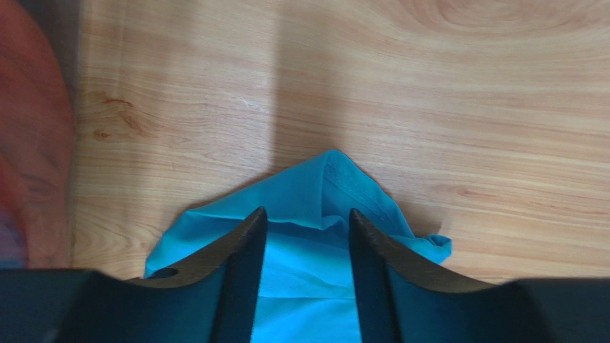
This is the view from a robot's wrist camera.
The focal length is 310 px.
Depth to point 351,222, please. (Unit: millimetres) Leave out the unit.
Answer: 136
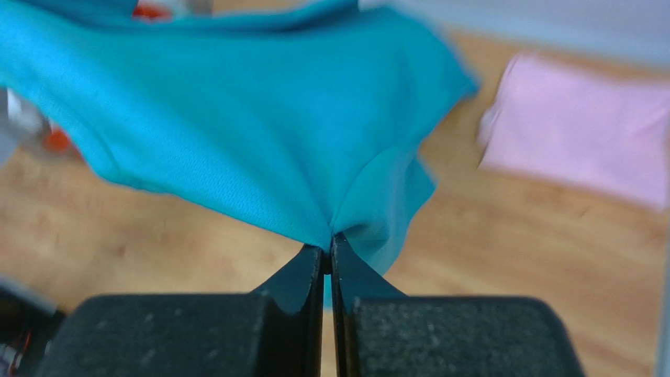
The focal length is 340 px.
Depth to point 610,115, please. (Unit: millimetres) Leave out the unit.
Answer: 478
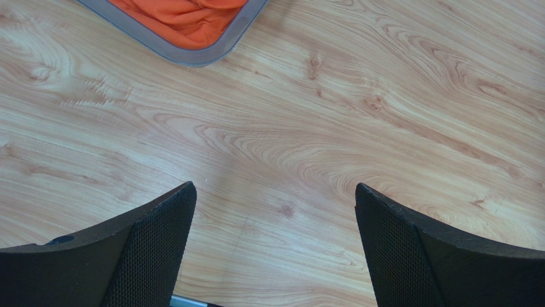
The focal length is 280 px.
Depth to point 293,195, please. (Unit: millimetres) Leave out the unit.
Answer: 312
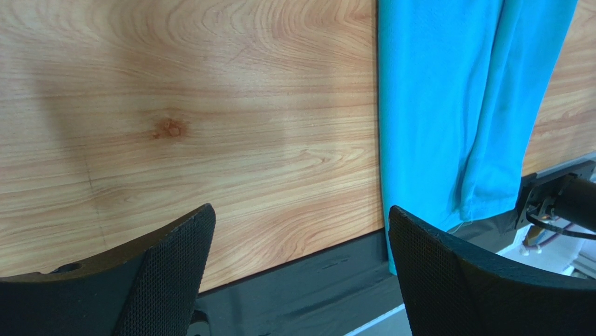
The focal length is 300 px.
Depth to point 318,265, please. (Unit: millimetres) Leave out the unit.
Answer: 252
